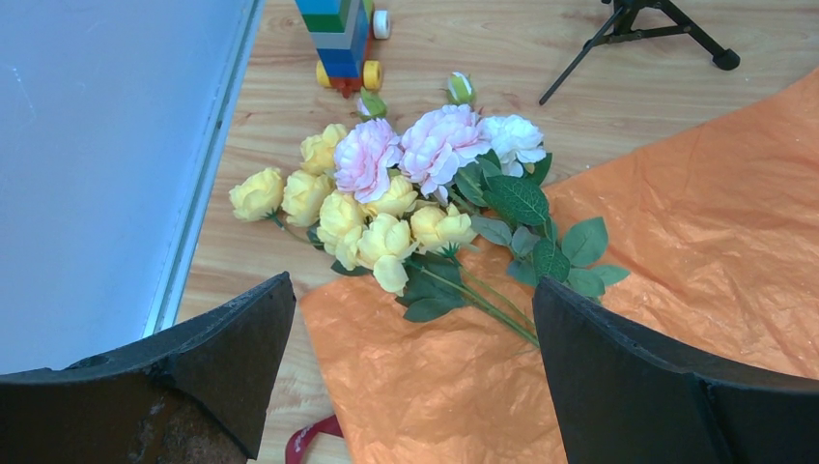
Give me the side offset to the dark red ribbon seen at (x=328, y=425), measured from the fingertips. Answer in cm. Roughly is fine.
left 7 centimetres
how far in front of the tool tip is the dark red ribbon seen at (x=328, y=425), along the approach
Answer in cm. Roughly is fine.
~1 centimetre
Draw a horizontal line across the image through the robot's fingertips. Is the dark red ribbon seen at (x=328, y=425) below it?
yes
